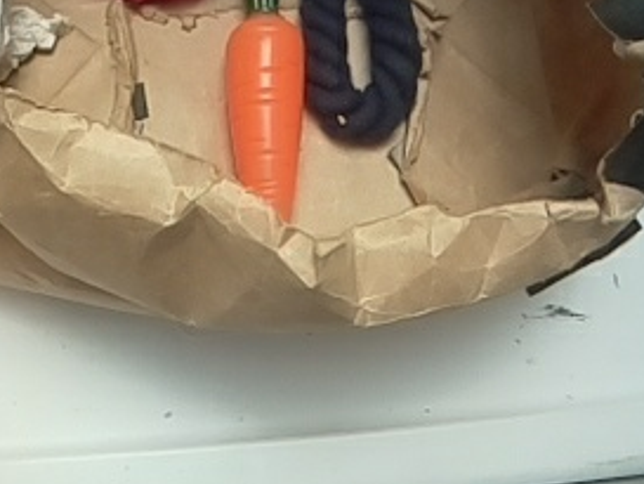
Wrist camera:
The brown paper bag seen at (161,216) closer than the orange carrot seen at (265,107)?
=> yep
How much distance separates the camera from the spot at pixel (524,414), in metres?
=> 0.296 m
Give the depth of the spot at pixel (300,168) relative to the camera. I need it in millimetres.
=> 297 mm
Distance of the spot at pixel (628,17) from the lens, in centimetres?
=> 21.2 cm
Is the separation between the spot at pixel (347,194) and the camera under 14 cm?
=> nope
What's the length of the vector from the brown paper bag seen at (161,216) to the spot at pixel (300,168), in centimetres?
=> 12.7 cm
